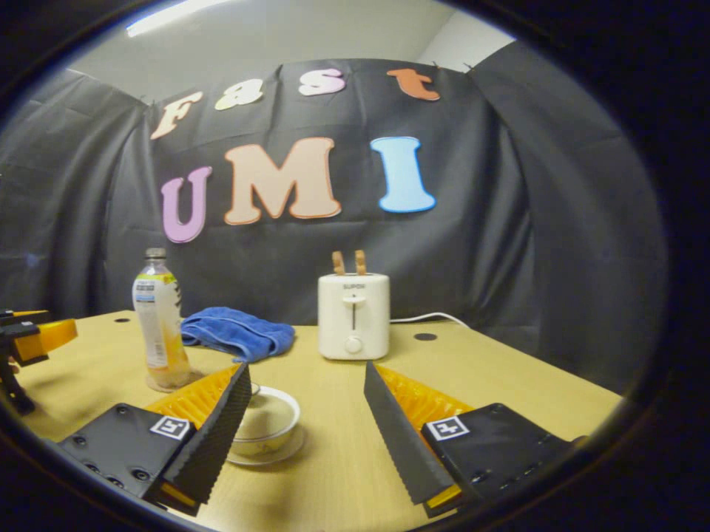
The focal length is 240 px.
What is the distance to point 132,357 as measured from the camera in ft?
0.918

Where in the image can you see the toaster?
(353,316)

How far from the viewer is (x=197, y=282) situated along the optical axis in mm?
738

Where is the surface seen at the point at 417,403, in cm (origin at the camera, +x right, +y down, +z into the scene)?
(3.4, 7.5, 9.7)

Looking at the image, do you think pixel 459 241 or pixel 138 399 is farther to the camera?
pixel 459 241

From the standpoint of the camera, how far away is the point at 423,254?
707mm

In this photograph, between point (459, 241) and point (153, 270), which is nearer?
point (153, 270)

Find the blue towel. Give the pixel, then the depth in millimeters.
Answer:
(236, 333), 421 millimeters

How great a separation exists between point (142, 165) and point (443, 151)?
1314 mm

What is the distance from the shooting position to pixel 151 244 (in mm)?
705

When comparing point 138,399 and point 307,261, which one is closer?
point 138,399

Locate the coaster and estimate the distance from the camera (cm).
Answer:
[170,384], 21.3 cm

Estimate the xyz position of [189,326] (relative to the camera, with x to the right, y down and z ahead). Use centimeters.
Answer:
(-36.2, 15.6, 41.9)

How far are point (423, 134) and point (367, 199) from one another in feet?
1.176

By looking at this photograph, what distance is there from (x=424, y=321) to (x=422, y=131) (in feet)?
2.426

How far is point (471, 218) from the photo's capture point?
690 mm

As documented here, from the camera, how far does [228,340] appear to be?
40.0cm

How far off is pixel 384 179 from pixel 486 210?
35.6 centimetres

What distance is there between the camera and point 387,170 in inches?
28.13

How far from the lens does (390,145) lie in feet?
2.331
